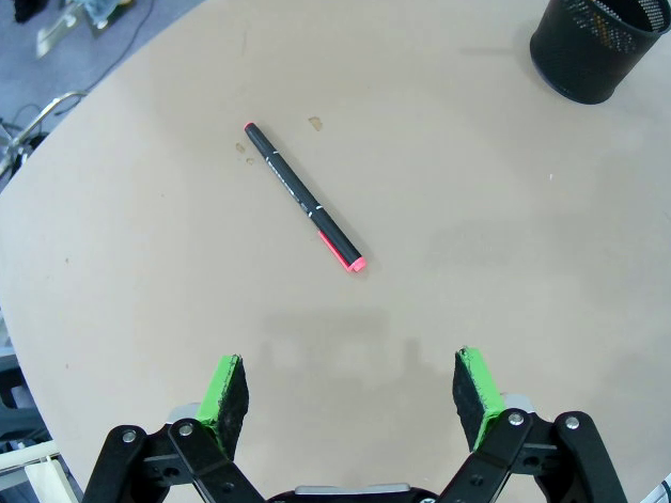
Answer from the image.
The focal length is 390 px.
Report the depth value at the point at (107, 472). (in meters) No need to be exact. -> About 0.07 meters.
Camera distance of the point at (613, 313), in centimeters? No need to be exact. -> About 22 centimeters.
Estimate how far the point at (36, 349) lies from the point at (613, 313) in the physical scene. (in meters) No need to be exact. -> About 0.49 meters.
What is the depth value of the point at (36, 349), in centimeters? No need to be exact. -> About 29 centimeters.
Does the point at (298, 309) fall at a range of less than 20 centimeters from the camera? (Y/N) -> N.
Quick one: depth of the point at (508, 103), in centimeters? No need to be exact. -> About 25 centimeters.
